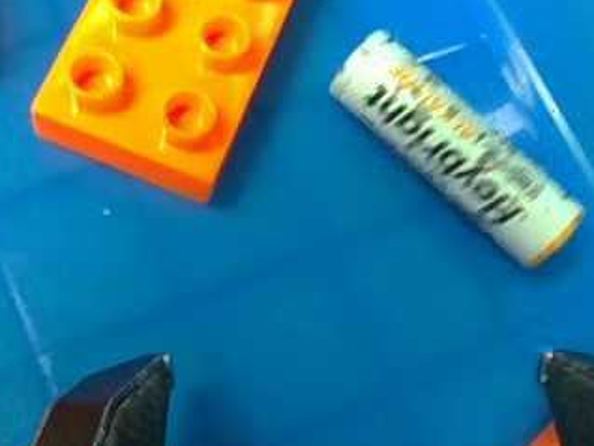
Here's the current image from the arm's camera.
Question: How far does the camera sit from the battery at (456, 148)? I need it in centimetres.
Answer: 12.1

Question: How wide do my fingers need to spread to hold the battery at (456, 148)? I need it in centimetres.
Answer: 1.3

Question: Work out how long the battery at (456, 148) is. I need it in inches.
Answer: 1.9

